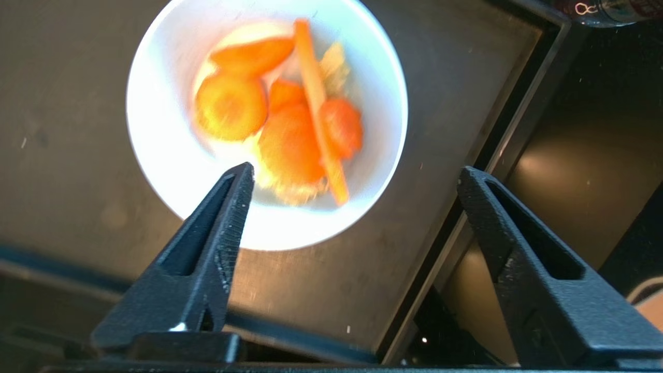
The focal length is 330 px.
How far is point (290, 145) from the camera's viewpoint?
0.17 metres

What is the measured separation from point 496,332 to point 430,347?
49mm

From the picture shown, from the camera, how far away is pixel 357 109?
17.7 centimetres

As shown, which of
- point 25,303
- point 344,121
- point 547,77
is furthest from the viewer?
point 25,303

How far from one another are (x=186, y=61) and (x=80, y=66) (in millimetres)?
63

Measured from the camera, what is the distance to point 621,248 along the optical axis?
0.23 metres

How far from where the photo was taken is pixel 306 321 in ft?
0.74

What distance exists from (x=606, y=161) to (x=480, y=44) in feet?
0.38

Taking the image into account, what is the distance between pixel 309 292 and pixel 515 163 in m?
0.15

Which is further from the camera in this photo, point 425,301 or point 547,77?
point 425,301

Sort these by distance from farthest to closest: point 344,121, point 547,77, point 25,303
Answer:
point 25,303 > point 547,77 > point 344,121

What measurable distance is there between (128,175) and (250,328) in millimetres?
122

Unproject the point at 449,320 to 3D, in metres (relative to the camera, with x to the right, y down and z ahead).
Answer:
(0.083, 0.094, 0.235)

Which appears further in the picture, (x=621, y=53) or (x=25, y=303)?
(x=25, y=303)

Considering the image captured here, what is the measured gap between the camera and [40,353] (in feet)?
0.74

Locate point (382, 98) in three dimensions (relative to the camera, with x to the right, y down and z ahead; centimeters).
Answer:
(2.5, -4.5, 16.7)

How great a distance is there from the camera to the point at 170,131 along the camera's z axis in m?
0.17

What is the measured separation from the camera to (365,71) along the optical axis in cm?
16.5

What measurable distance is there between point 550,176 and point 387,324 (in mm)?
145

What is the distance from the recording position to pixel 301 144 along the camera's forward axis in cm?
17.0

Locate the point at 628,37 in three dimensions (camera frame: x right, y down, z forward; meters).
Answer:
(0.170, -0.088, 0.189)

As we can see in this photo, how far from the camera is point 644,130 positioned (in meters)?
0.20

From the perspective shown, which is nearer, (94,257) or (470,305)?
(94,257)
